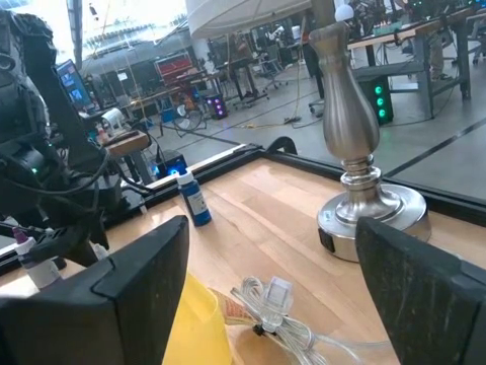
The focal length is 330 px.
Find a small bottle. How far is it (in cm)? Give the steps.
Location: (187, 183)
Endpoints: (184, 174), (203, 224)
Span in pixels = sqrt((203 - 184)^2 + (224 - 174)^2) = 53 px
True span ≈ 9.5 cm
Depth = focal length * true span / span in pixels = 330 * 9.5 / 53 = 59.2 cm
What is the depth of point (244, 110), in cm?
449.9
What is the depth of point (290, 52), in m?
4.640
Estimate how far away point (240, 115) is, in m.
4.322
